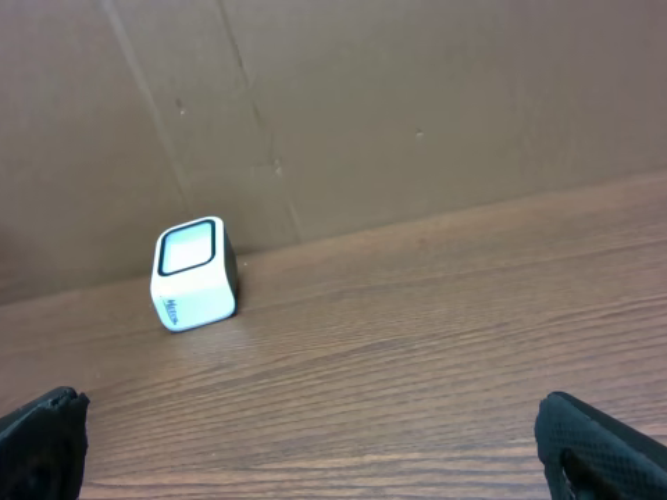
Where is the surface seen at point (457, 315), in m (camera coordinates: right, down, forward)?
(0.113, 0.060, 0.413)

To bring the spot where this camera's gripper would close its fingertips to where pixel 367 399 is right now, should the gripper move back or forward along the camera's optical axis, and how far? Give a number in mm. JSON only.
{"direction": "forward", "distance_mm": 257}

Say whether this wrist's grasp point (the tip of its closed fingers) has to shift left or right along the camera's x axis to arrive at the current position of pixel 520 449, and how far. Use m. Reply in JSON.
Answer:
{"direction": "right", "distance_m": 0.118}

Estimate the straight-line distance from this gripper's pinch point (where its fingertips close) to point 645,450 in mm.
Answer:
56

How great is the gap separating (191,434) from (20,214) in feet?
1.770

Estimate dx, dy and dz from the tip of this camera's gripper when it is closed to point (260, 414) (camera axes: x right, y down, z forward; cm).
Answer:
(-5.7, 10.0, 27.2)

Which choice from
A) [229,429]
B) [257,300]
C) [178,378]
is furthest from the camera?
[257,300]

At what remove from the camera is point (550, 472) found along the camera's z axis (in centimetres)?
9.1

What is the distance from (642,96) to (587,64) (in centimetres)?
7.9

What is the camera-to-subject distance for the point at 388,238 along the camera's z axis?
598mm

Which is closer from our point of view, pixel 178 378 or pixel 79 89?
pixel 178 378

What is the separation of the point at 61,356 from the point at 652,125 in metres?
0.774

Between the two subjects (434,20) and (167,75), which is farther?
(167,75)

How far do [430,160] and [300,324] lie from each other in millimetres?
280

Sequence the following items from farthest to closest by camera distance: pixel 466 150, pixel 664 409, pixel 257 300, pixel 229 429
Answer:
pixel 466 150 > pixel 257 300 > pixel 229 429 > pixel 664 409

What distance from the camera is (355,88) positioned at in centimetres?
56.0

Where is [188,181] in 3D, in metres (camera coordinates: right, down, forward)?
(-0.208, -0.098, 0.638)

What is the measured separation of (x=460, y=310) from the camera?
42.0 cm

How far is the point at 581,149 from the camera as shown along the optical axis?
0.568 m

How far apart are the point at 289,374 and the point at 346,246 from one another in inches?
9.65

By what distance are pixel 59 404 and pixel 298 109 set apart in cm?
53.7

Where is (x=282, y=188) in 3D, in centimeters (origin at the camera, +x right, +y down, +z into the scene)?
(-7.1, -8.6, 62.8)

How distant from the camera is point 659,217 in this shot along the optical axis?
471mm

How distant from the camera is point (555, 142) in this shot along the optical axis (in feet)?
1.858

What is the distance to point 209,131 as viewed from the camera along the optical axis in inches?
23.72

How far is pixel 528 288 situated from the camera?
0.423m

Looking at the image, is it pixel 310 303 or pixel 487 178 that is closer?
pixel 310 303
